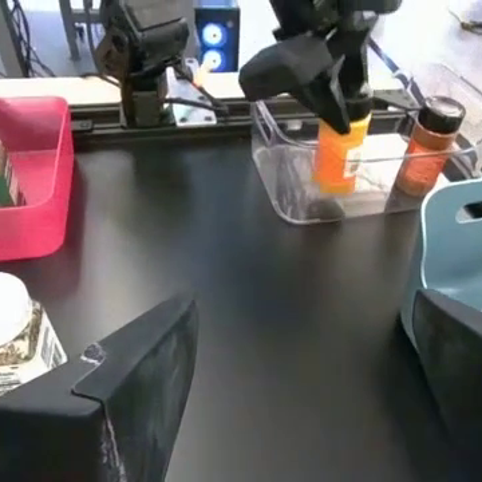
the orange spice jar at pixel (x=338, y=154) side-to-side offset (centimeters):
right by 4.8
